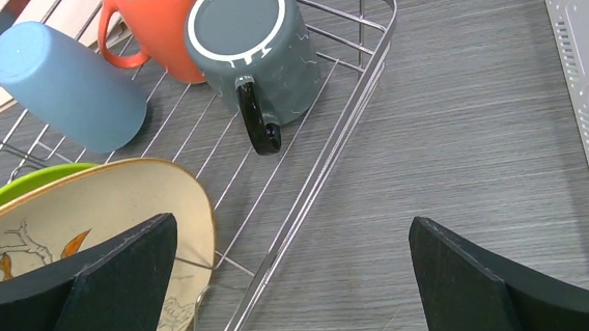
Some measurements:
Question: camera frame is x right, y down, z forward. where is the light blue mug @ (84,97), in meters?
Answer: (-0.161, -0.061, 0.302)

